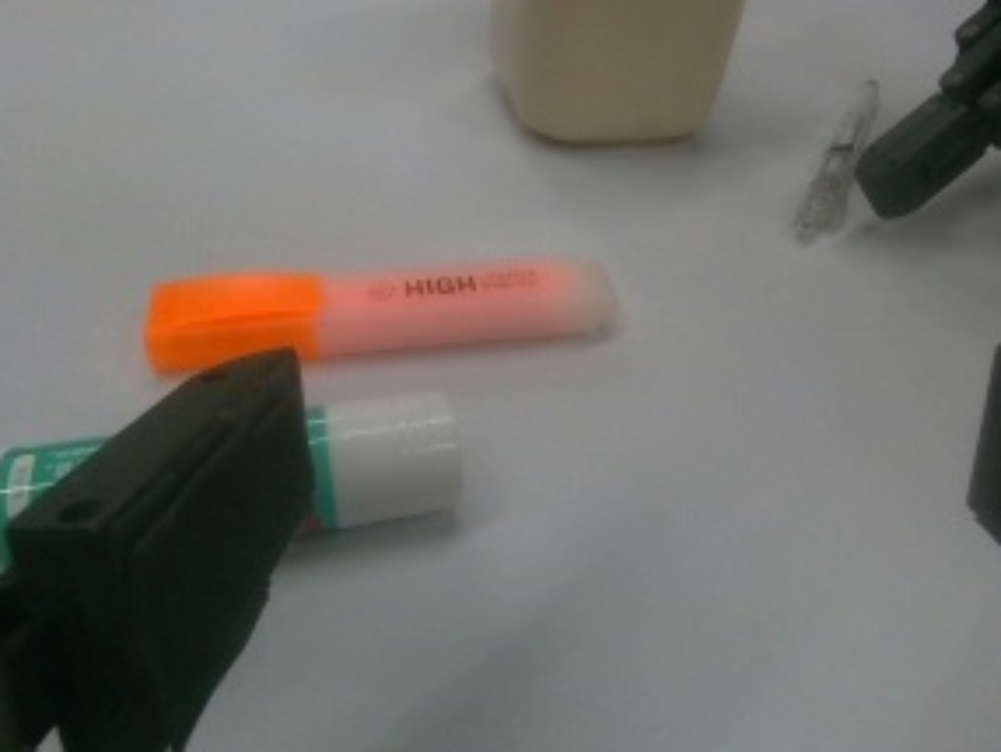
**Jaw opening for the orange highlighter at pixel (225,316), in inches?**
Somewhere near 0.8 inches.

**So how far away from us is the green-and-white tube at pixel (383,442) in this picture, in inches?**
Roughly 6.1 inches from the viewpoint.

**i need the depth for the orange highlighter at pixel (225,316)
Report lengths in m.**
I'd estimate 0.188 metres.

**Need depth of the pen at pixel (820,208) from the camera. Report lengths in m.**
The pen at pixel (820,208) sits about 0.288 metres away.

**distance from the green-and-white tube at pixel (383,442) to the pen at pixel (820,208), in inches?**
My estimate is 7.9 inches.

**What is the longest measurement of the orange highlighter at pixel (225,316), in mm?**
I'd say 120 millimetres.

